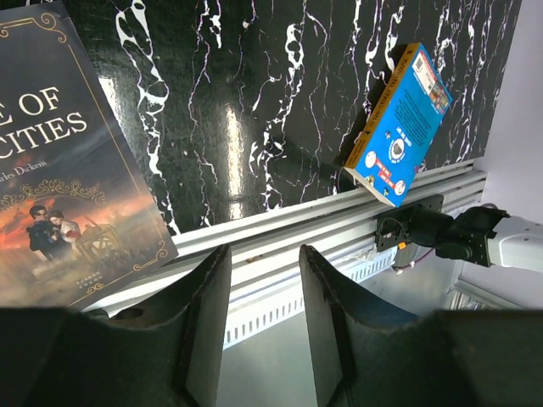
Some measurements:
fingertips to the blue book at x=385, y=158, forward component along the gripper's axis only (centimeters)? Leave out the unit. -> 27.5
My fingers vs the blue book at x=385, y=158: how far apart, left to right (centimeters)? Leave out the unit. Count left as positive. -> -16.0
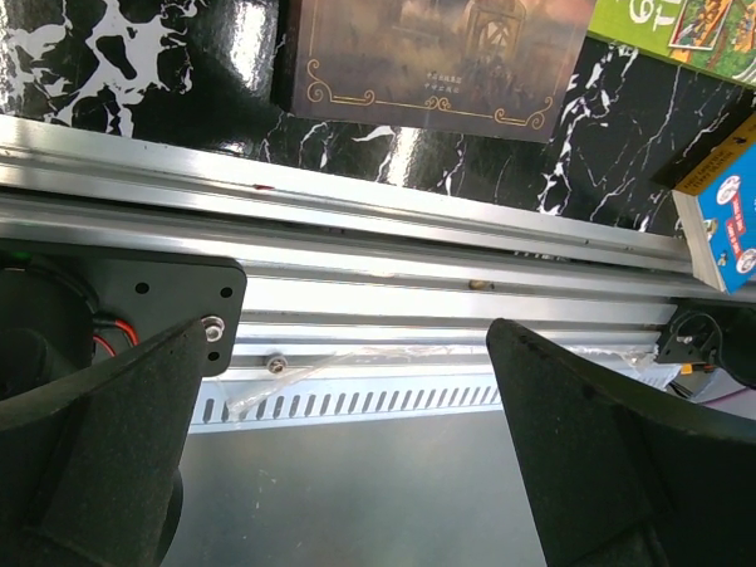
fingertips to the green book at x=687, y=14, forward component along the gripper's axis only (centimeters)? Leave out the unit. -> 19.6
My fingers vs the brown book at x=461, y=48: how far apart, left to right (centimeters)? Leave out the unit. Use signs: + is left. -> -4.9
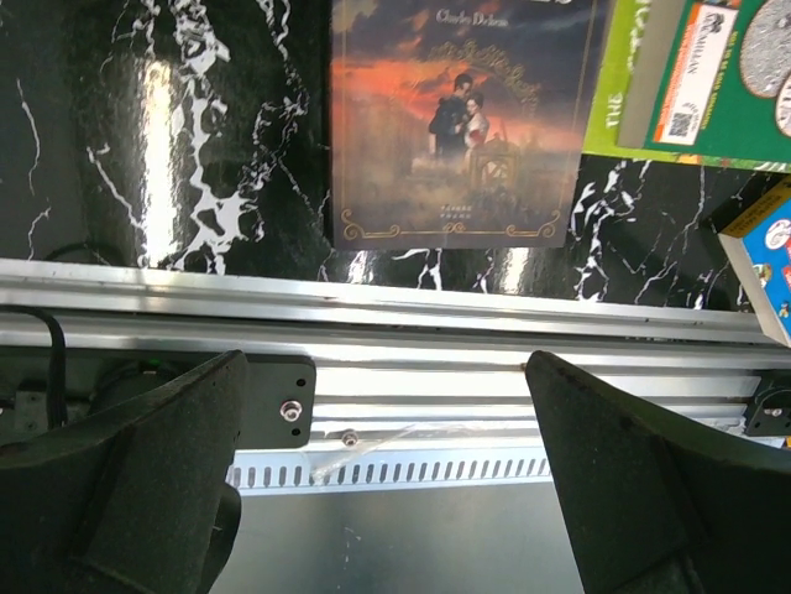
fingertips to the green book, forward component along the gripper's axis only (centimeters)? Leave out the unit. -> 20.2
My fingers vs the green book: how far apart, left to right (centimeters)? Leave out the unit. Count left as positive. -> -12.8
